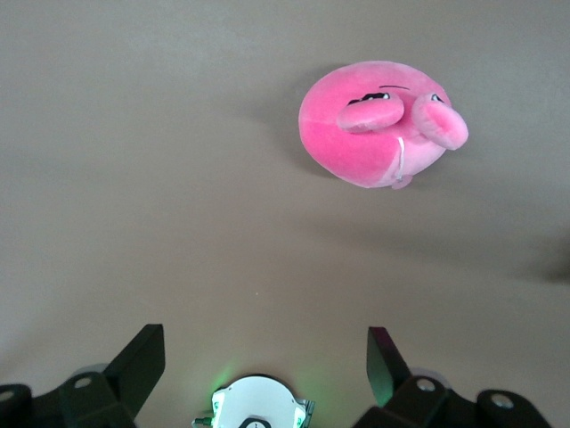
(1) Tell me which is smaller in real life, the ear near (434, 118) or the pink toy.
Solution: the ear
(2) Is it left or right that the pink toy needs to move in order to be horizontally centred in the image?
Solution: left
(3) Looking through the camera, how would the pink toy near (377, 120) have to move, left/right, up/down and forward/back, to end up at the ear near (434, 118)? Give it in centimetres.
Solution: right: 5.3 cm, up: 0.4 cm, forward: 0.3 cm
